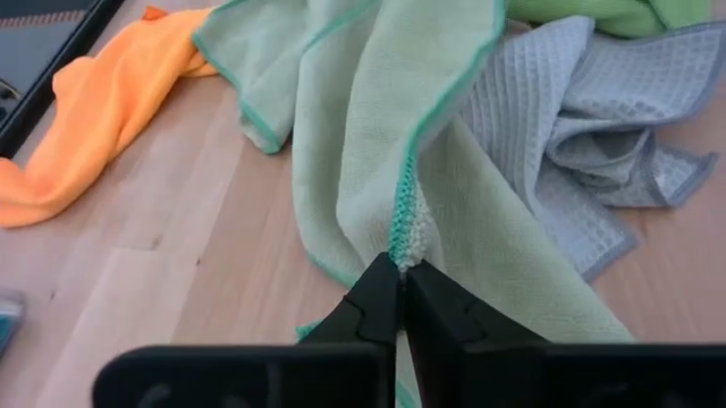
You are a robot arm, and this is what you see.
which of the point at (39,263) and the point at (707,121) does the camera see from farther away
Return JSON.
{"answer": "point at (39,263)"}

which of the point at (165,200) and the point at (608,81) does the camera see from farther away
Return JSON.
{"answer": "point at (165,200)"}

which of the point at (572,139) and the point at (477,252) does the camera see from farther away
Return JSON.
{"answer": "point at (572,139)"}

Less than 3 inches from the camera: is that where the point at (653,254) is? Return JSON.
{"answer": false}

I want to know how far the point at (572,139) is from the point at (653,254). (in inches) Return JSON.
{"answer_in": 3.2}

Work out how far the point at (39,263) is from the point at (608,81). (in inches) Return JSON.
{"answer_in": 19.2}

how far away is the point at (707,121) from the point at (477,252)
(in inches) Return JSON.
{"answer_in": 7.7}

